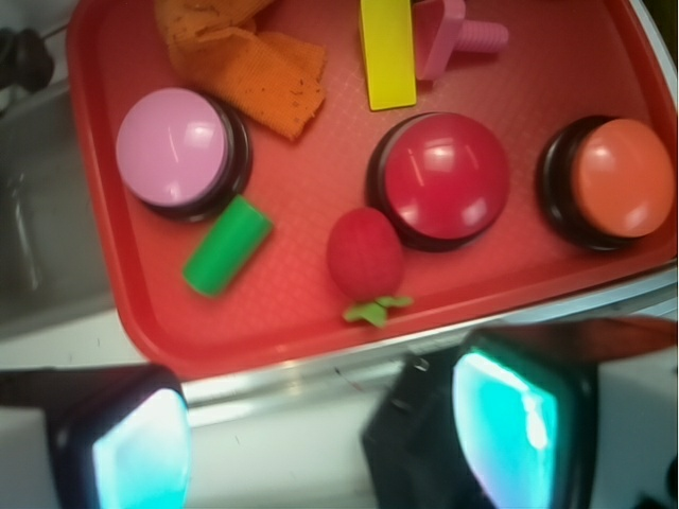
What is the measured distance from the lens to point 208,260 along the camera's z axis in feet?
0.752

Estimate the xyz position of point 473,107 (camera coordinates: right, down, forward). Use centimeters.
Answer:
(10.9, -11.0, 24.6)

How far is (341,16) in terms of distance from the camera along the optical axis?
0.815 ft

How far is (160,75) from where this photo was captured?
0.256 m

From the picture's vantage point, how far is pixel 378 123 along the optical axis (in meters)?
0.247

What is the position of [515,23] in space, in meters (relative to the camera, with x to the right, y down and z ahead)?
(0.144, -0.176, 0.244)

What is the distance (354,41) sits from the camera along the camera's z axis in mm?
248

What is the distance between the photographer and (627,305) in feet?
0.760

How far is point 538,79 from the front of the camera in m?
0.244

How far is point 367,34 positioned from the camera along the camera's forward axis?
229 mm

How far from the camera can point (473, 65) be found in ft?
0.807
